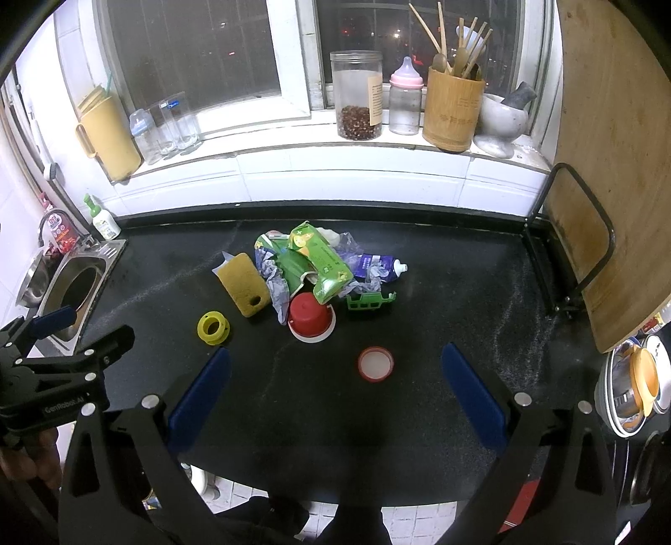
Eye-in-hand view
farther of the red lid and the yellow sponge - The yellow sponge
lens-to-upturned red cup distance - 14.4 inches
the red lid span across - 2.1 inches
